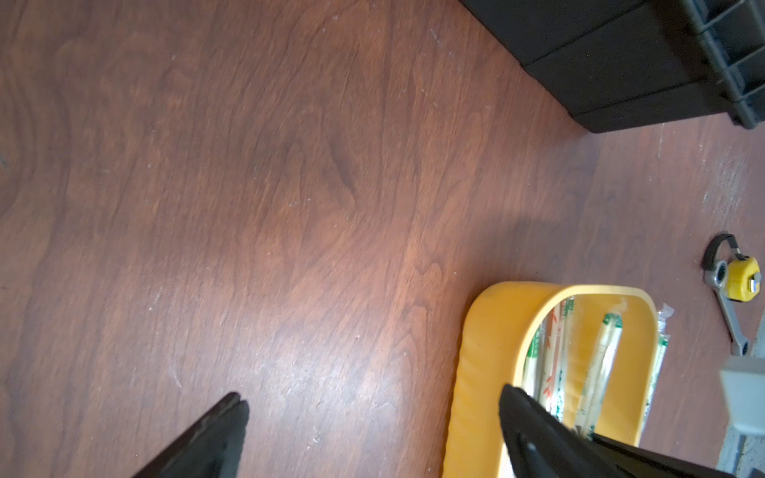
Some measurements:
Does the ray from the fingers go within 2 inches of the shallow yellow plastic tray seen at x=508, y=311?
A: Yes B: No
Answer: B: No
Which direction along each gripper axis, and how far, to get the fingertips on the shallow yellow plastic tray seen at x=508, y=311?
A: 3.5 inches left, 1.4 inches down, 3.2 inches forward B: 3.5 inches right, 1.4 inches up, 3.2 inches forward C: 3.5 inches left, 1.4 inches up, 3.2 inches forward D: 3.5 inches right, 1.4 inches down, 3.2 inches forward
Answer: D: 3.5 inches right, 1.4 inches down, 3.2 inches forward
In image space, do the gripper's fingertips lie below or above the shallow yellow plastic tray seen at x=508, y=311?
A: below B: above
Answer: A: below
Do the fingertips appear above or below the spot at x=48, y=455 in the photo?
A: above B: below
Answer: A: above
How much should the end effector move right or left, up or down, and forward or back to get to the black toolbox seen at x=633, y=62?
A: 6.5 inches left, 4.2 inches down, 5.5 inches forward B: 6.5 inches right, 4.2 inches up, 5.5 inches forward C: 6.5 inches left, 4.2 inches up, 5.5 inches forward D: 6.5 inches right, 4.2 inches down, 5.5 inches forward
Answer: B: 6.5 inches right, 4.2 inches up, 5.5 inches forward
